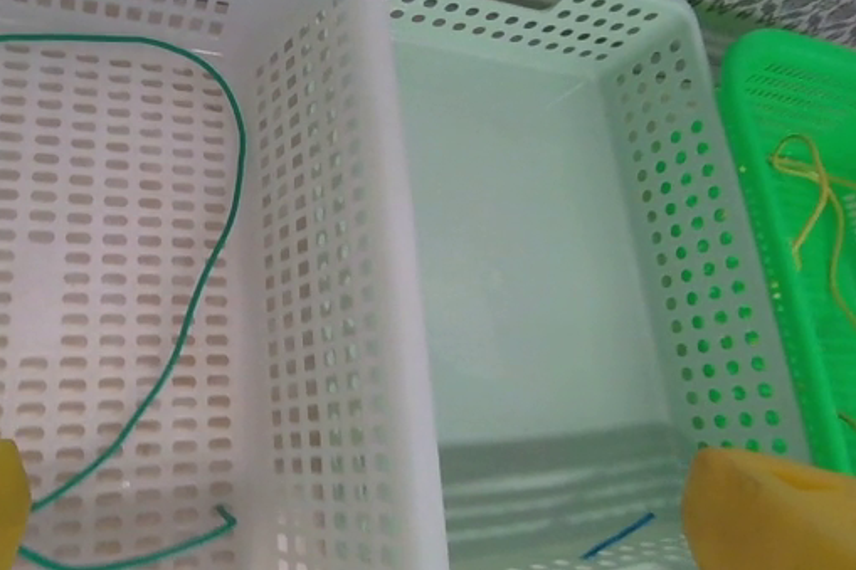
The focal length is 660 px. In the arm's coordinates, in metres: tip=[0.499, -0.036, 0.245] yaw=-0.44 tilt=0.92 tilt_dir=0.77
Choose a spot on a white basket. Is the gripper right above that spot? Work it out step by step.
White basket: at (27, 197)
Where the gripper would land: (135, 494)
Offset right in the picture: about -0.063 m
Offset up in the picture: about 0.125 m
Picture right, in the arm's axes = (cos(yaw), sin(yaw)) = (cos(-0.44), sin(-0.44)) = (0.905, -0.426)
Picture up, in the arm's axes = (-sin(yaw), cos(yaw)) = (0.426, 0.905)
Move = offset right * picture right + offset up * picture up = -0.063 * (0.905, -0.426) + 0.125 * (0.426, 0.905) = (-0.004, 0.140) m
Target = tip + move = (0.499, -0.036) + (-0.004, 0.140) = (0.495, 0.104) m
Distance to move = sqrt((-0.004)^2 + 0.140^2) = 0.140 m
Lined up (within 0.02 m)? 0.140 >= 0.02, so no
